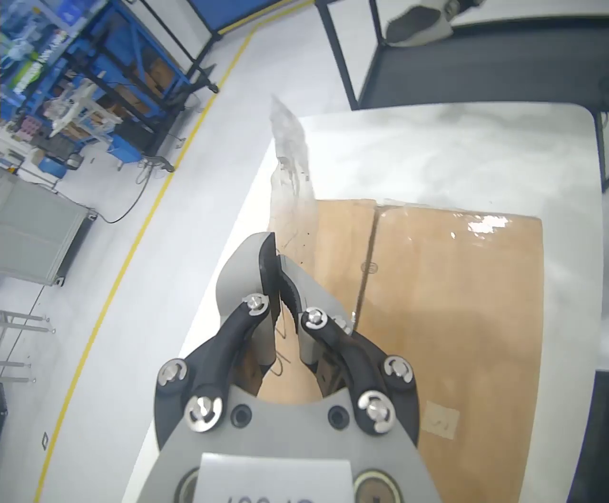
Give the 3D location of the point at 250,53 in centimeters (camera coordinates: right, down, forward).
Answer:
(-42.5, -210.9, 226.9)

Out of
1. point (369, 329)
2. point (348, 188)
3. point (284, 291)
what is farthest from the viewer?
point (348, 188)

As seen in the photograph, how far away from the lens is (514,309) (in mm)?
146

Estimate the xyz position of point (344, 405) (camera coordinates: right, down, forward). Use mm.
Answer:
(15, 41, 61)

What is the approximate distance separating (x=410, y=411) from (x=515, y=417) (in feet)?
0.440

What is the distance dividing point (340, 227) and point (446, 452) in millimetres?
183

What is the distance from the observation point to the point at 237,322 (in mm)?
86

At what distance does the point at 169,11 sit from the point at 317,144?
3.486 m

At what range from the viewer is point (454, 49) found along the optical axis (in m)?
0.672

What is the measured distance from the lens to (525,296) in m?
0.145

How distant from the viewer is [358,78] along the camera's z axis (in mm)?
1405

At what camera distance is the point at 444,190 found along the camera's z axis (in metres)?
0.349

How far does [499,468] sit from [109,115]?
10.341 feet

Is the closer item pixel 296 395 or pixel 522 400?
pixel 522 400

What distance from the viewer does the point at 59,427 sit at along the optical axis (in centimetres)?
159.8

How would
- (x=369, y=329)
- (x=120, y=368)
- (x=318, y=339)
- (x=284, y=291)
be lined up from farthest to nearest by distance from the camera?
(x=120, y=368) → (x=369, y=329) → (x=284, y=291) → (x=318, y=339)

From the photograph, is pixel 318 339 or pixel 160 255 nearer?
pixel 318 339

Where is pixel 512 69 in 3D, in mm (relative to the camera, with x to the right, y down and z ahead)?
(617, -516, 557)

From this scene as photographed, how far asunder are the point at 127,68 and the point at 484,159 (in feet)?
9.130

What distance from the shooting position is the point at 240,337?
81 mm

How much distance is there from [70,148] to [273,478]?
242.91 inches

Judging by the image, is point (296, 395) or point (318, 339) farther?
point (296, 395)

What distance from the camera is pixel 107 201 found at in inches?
101.49
